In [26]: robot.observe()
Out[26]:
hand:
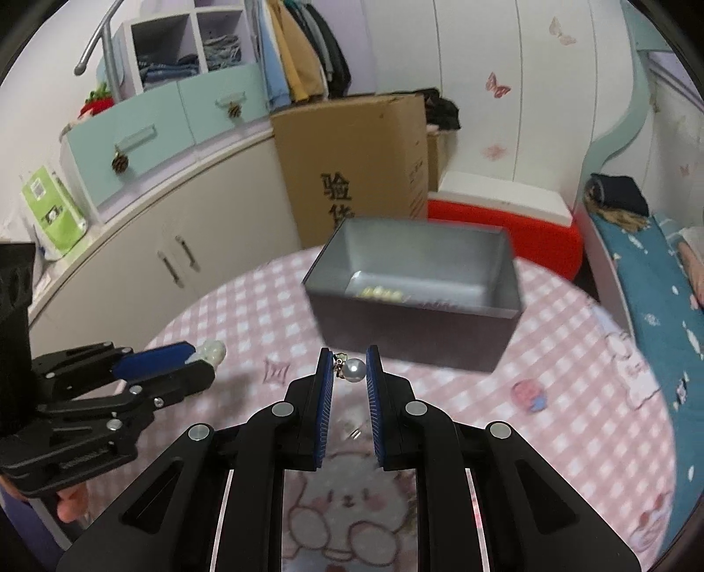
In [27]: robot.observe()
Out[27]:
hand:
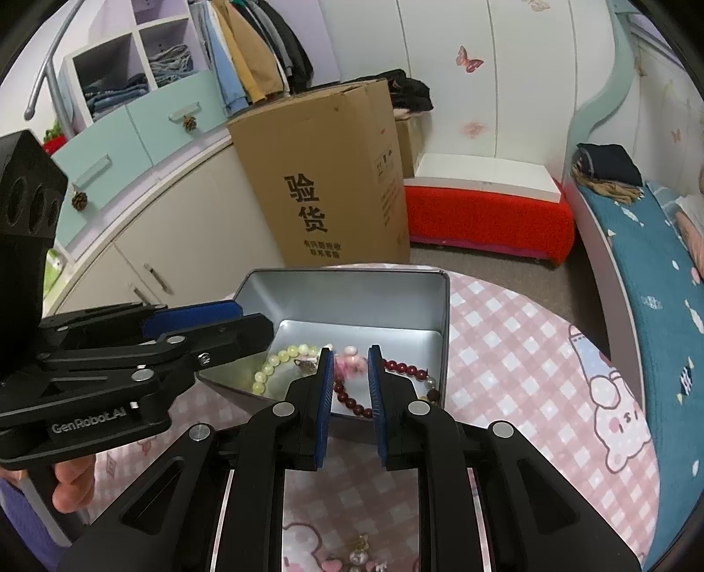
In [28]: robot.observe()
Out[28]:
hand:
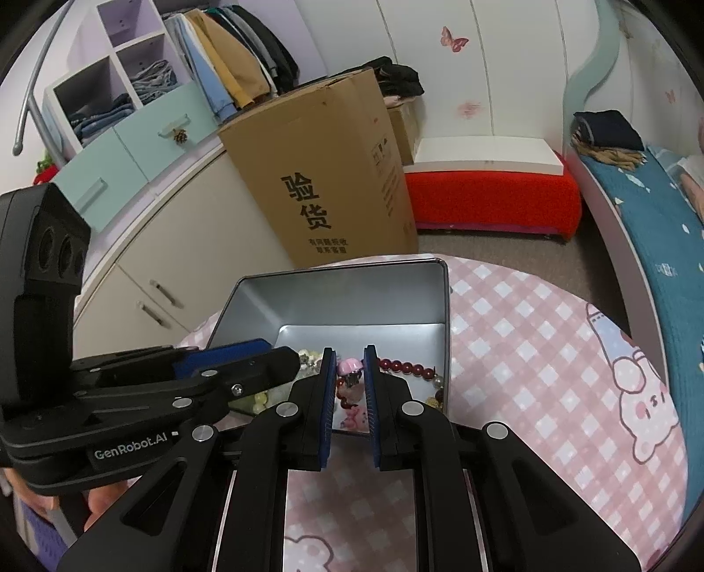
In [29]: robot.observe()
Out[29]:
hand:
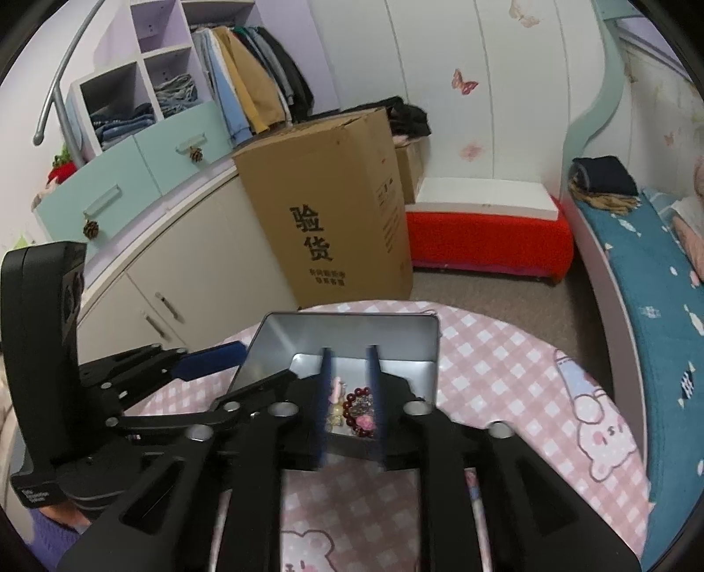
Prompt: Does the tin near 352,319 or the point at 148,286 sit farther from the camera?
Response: The point at 148,286

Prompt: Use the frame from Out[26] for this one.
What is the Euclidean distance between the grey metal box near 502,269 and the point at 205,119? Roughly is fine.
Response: 924 mm

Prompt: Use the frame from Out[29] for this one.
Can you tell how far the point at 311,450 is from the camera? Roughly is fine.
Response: 64 mm

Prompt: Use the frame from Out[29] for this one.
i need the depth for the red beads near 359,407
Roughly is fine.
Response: 212 mm

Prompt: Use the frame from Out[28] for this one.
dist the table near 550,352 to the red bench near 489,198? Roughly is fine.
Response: 1016 mm

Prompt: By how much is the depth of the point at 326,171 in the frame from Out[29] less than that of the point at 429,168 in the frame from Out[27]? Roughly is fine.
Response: 387 mm

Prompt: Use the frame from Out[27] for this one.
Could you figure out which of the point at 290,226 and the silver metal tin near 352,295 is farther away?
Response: The point at 290,226

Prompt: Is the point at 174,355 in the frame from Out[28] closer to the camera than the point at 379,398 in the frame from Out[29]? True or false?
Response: False

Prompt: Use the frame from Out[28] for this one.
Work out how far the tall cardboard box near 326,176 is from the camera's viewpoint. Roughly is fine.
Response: 729 mm

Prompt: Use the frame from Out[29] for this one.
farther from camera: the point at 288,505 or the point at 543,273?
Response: The point at 543,273

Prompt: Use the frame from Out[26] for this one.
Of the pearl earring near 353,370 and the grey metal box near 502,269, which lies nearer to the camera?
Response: The pearl earring

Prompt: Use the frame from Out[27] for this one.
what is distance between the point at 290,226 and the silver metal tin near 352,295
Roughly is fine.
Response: 829 mm

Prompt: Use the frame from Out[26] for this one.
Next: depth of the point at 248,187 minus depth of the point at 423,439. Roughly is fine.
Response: 749 mm

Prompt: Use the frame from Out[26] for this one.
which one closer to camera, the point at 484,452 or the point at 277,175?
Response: The point at 484,452

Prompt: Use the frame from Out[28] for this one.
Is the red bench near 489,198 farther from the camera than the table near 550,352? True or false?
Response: True

